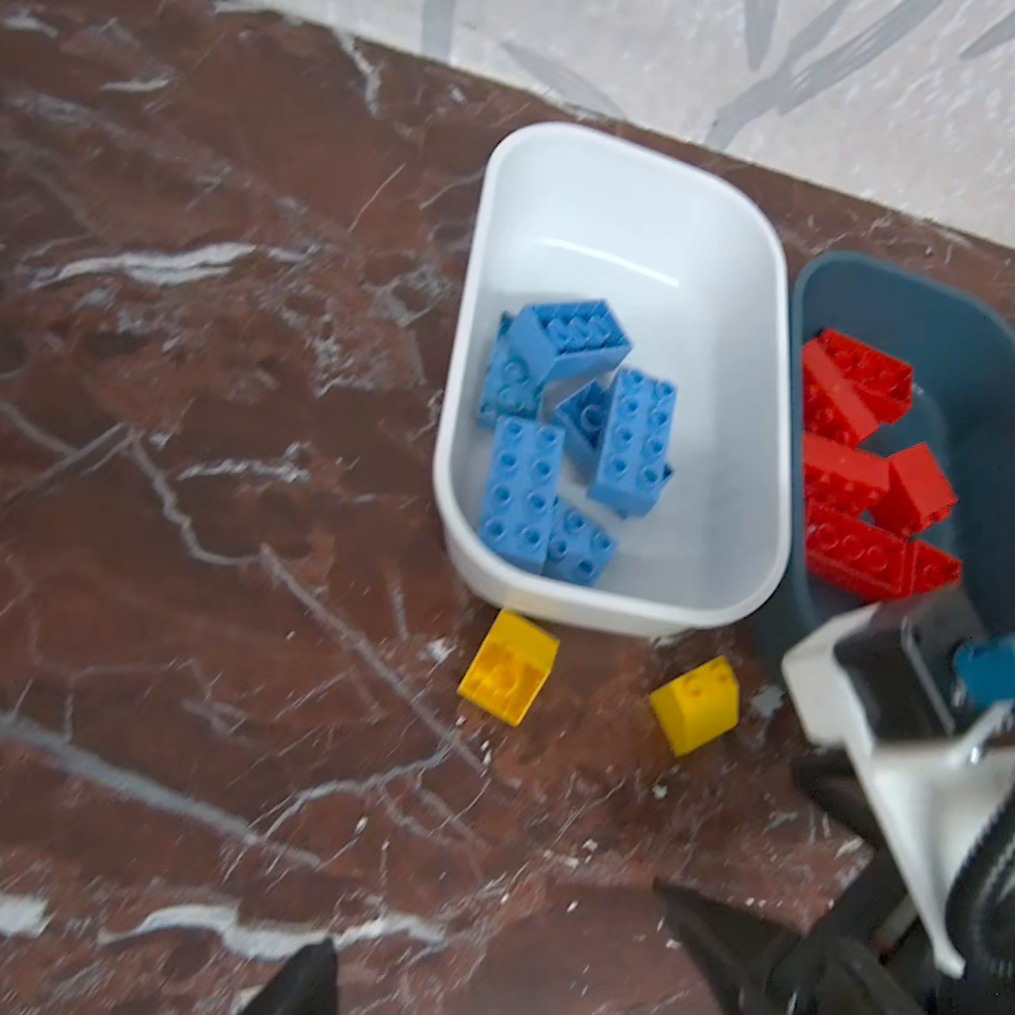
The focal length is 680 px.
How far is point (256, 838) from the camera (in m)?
0.273
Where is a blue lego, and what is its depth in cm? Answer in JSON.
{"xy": [631, 474], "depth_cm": 32.0}
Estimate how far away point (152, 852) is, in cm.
26.1
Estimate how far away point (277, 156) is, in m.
0.373
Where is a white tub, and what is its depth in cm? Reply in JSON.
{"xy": [598, 219], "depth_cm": 38.5}
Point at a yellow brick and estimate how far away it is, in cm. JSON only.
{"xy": [512, 667], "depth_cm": 30.4}
